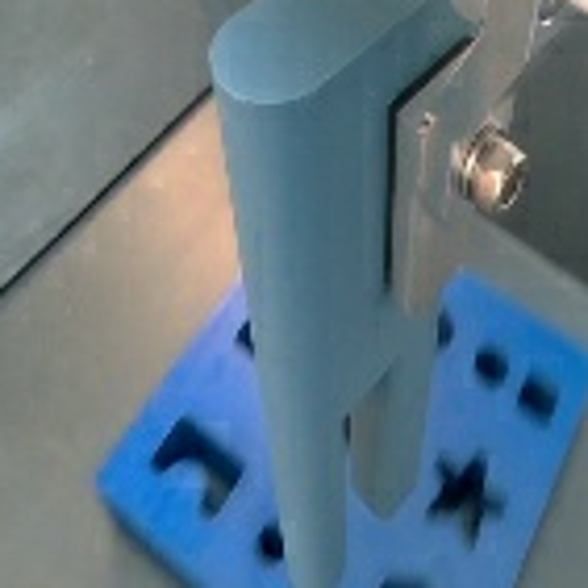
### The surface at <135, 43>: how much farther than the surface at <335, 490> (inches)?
16.4 inches

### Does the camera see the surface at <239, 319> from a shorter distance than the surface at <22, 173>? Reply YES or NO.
YES

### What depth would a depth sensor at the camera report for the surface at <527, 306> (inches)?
19.3 inches

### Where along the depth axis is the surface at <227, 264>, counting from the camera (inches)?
20.8 inches

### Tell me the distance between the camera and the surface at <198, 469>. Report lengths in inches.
16.7 inches

